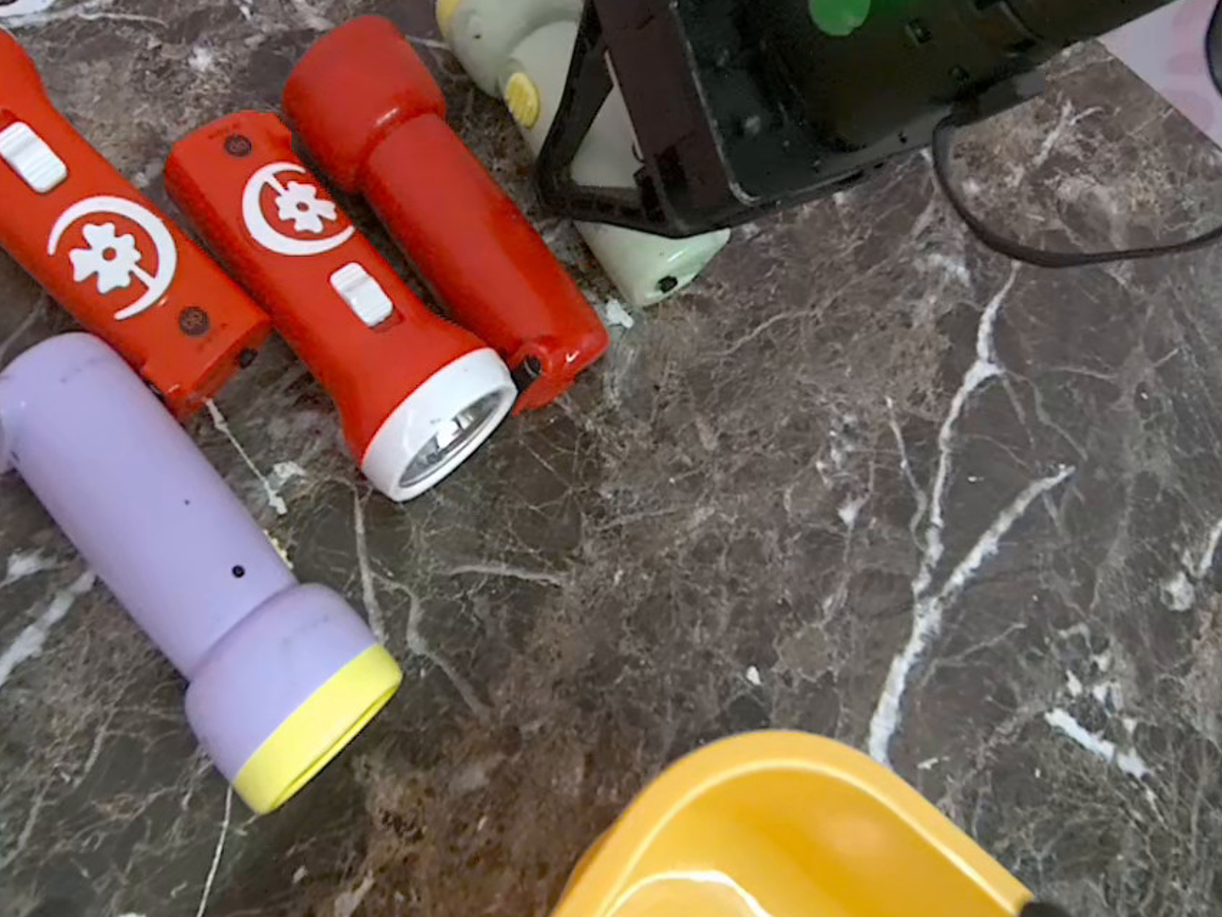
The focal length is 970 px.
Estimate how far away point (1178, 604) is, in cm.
35.0
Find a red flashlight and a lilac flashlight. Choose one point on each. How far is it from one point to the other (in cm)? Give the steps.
Red flashlight: at (418, 385), depth: about 25.0 cm
Lilac flashlight: at (293, 678), depth: about 21.7 cm
Offset across the image: about 6.6 cm
Depth offset = 25.0 - 21.7 = 3.3 cm
Distance = sqrt(offset across the image^2 + depth offset^2) = sqrt(6.6^2 + 3.3^2) = 7.4 cm
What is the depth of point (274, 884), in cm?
24.1
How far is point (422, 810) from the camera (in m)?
0.257
